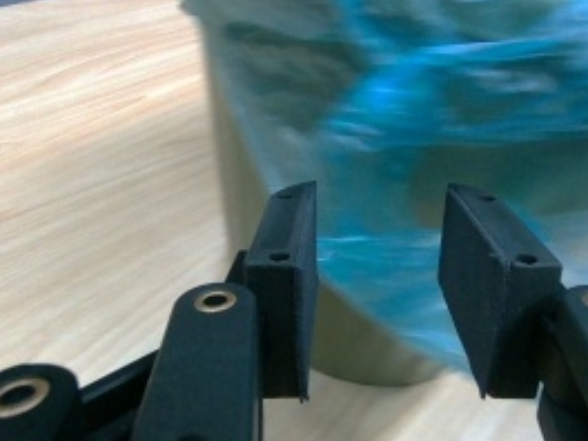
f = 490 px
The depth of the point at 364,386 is 24 cm.
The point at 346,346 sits 22 cm from the camera.
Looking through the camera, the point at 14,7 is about 46 cm away.
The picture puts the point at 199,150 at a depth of 35 cm.
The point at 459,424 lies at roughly 23 cm from the camera.
